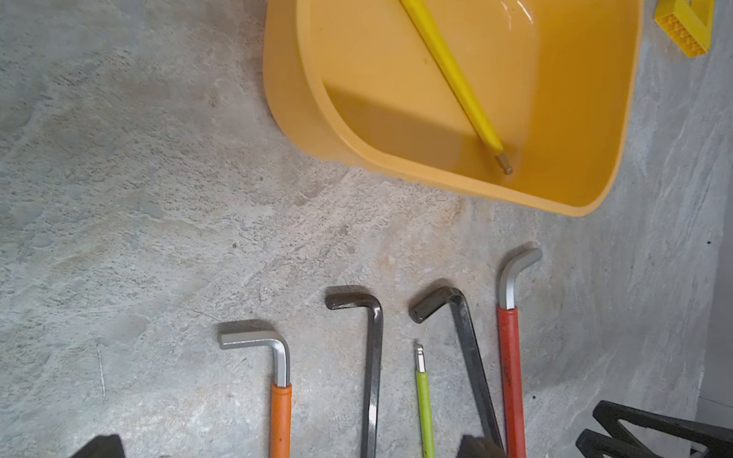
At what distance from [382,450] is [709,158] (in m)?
0.578

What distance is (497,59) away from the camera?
0.960ft

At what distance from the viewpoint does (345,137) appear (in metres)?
0.143

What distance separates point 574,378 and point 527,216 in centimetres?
18.4

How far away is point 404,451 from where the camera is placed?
0.271m

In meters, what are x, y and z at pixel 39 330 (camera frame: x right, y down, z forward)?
(-0.138, 0.040, 0.128)

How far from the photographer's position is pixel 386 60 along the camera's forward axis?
0.231m

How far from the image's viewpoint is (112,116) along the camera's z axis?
0.142 metres

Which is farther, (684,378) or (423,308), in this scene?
(684,378)

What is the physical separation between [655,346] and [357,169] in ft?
1.652

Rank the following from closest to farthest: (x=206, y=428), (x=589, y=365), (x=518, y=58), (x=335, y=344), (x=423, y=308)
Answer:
1. (x=206, y=428)
2. (x=335, y=344)
3. (x=423, y=308)
4. (x=518, y=58)
5. (x=589, y=365)

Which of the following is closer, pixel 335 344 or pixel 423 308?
pixel 335 344

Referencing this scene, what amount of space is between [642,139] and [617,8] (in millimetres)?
231

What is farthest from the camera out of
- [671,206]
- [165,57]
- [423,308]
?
[671,206]

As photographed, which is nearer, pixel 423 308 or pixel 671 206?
pixel 423 308

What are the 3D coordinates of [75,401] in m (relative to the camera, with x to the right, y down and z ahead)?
(-0.129, 0.072, 0.138)

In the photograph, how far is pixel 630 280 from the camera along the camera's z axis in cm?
47.4

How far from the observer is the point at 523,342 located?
0.355 metres

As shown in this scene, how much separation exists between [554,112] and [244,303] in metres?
0.263

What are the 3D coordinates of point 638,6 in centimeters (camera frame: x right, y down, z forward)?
(16.2, -12.9, 27.1)

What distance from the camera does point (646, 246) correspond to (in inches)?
19.34

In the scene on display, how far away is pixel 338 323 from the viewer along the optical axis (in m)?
0.227

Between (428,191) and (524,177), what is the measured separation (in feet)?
0.293
